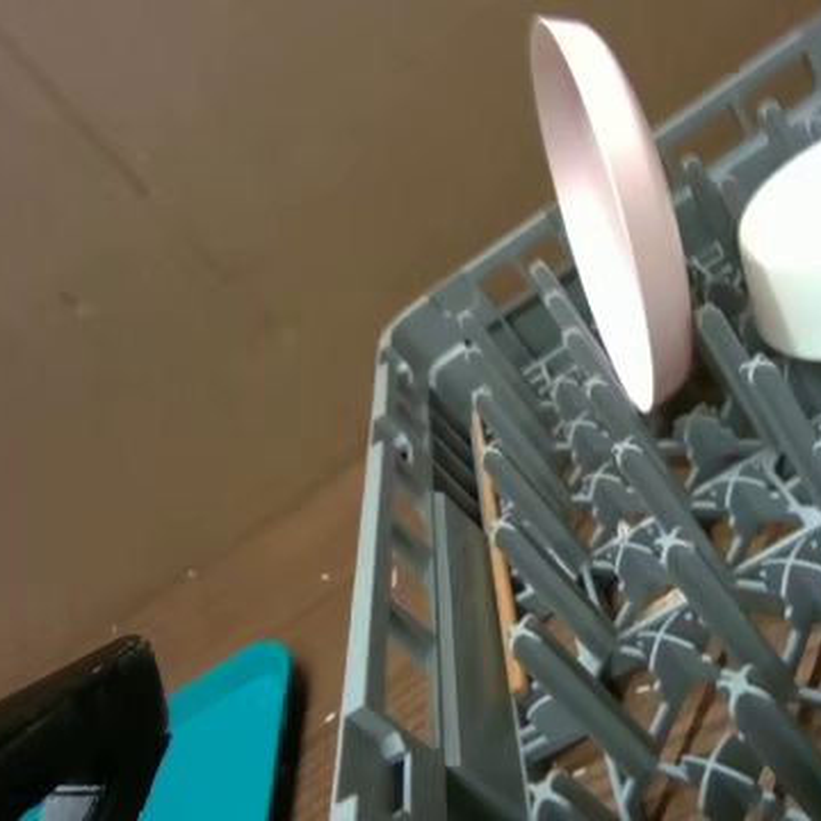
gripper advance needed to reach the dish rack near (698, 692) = 139 millimetres
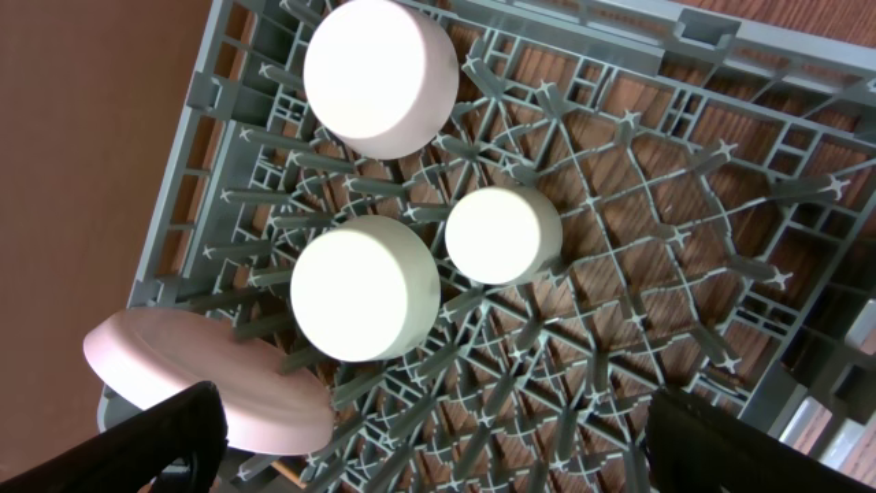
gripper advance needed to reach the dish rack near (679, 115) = 256 millimetres
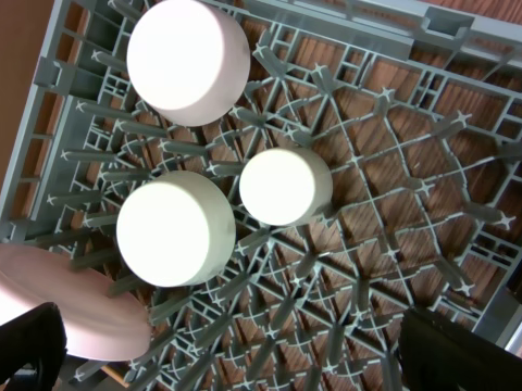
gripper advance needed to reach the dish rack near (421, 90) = 262 millimetres
